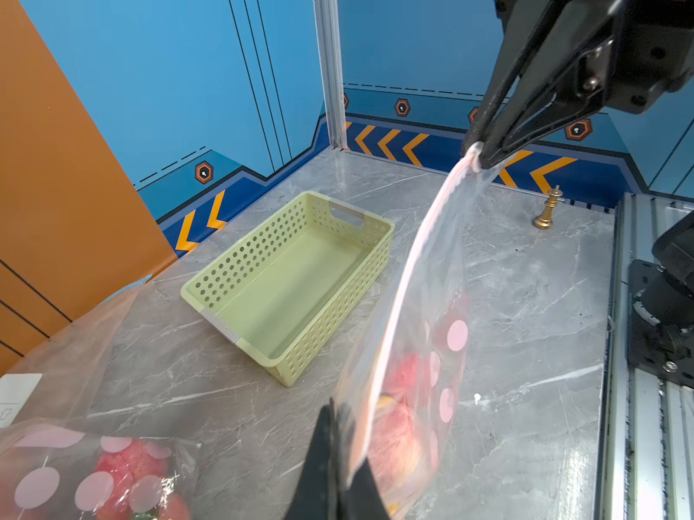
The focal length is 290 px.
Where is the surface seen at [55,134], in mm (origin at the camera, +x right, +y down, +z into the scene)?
(-424, -171, 408)

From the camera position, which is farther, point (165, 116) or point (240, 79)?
point (240, 79)

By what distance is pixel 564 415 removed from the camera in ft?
1.174

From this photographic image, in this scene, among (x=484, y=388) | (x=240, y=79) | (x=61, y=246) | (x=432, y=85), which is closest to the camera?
(x=484, y=388)

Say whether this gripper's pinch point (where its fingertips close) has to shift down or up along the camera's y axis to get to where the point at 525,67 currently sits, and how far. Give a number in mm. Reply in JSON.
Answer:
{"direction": "up", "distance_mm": 151}

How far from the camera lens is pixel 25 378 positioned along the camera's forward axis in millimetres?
323

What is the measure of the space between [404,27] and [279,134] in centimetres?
37.9

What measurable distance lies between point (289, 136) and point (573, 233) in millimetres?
686

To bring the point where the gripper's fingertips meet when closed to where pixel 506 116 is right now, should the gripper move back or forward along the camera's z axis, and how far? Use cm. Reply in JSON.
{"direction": "forward", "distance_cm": 7.0}

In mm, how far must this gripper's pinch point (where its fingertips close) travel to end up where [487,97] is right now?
183

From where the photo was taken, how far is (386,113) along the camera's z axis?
0.824m

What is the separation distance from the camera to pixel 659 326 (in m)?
0.408

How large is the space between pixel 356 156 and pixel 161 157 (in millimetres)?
498

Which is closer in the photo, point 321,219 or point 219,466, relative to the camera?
point 219,466

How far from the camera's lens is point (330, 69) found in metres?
0.808

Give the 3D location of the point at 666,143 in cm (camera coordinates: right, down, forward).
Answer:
(59.0, -20.2, 55.6)

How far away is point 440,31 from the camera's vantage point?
641mm

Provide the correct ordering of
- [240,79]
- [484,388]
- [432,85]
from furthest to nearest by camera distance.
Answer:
[432,85], [240,79], [484,388]

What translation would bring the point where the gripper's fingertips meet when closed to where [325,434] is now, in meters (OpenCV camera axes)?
(-0.003, -0.004, -0.016)

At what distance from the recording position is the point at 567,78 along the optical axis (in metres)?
0.166

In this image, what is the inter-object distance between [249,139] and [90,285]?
16.77 inches

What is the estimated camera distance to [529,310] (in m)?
0.456

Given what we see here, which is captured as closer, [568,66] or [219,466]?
[568,66]

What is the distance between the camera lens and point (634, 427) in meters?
0.348

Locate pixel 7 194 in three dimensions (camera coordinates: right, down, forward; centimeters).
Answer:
(-47.0, -8.5, 38.7)

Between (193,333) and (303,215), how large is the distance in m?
0.283

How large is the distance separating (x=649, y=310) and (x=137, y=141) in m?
0.831
